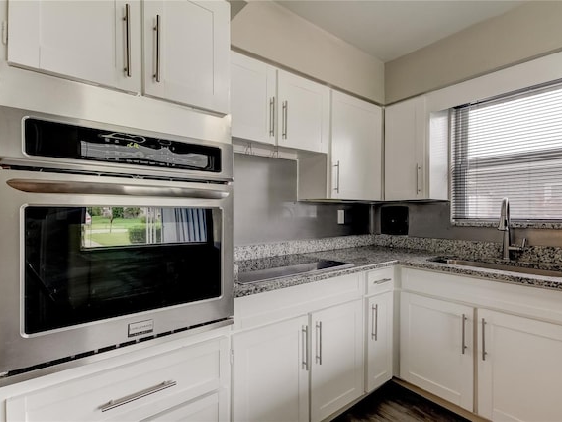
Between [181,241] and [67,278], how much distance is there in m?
0.35

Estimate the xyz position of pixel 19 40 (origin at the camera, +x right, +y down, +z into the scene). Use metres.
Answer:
(-0.73, -0.48, 0.87)

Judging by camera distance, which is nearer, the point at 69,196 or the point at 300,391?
the point at 69,196

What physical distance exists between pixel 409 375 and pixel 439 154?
1647mm

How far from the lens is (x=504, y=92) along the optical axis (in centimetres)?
209

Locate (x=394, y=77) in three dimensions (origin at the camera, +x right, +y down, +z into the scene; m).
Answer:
(0.99, -1.16, 2.68)

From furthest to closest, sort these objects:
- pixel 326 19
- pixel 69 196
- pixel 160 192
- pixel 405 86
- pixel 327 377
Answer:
pixel 405 86, pixel 326 19, pixel 327 377, pixel 160 192, pixel 69 196

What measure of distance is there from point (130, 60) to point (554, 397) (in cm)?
239

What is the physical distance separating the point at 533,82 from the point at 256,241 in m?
2.07

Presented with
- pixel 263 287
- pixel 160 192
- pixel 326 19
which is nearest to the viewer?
pixel 160 192

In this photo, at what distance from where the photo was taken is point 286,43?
2011 millimetres

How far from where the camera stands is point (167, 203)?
1.08m

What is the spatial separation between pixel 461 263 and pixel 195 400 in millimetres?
2012

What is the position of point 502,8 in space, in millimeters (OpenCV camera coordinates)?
(1457, -1333, 2022)

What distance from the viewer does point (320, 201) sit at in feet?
8.21

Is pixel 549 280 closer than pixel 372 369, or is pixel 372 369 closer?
pixel 549 280

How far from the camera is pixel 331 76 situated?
2292mm

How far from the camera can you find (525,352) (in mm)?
1598

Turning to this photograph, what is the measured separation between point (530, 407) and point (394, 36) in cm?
249

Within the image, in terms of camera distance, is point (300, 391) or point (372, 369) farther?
point (372, 369)

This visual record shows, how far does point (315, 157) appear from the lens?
2255 millimetres

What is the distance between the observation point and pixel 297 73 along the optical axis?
82.9 inches

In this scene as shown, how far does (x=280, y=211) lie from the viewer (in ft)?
7.51
